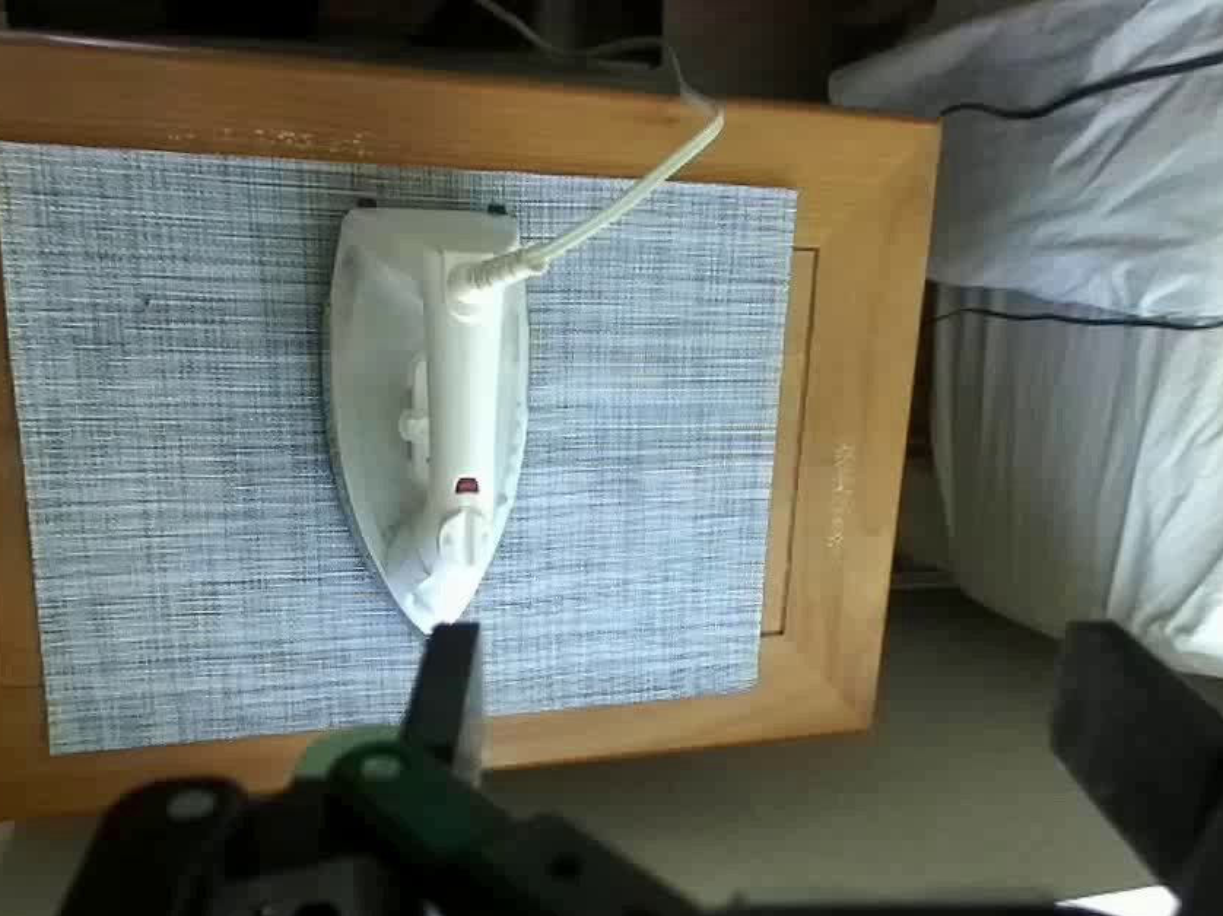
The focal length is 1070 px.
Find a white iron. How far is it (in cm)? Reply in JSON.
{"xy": [429, 337], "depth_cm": 50.9}
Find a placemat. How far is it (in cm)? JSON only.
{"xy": [222, 629], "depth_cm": 62.2}
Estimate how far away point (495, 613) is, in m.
0.666
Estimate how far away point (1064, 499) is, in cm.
91.7
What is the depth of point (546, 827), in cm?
9.8
